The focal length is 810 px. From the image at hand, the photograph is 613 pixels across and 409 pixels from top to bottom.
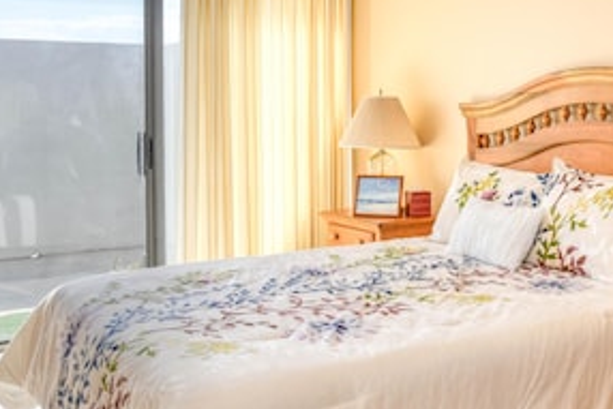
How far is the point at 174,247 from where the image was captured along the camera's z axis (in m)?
4.82

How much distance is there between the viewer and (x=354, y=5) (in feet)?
16.7

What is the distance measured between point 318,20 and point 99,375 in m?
3.21

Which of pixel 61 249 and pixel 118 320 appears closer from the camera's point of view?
pixel 118 320

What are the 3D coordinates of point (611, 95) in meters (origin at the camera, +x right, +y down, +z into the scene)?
(1.29, -0.46, 3.25)

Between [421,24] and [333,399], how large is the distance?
305 centimetres

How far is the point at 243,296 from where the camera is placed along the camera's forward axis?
2684 mm

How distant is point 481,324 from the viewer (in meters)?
2.26

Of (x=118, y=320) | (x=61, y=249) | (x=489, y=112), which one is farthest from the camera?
(x=61, y=249)

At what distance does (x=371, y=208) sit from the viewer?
172 inches

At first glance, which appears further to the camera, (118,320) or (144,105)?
(144,105)

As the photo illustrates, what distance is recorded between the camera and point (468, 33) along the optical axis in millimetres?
4162

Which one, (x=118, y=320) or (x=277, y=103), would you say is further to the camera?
(x=277, y=103)

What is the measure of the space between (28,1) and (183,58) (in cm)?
85

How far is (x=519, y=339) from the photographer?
2228mm

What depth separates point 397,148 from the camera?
4361mm

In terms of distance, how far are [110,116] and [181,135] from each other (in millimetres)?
406

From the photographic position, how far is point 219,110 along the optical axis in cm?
473

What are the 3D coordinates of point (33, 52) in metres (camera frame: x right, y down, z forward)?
(-1.45, -0.83, 4.48)

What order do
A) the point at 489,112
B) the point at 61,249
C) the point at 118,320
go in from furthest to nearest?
the point at 61,249 → the point at 489,112 → the point at 118,320

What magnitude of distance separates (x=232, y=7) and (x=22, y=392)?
255 cm

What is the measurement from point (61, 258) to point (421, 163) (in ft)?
6.79

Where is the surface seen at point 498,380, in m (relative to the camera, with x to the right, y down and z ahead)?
(0.52, 0.47, 2.16)
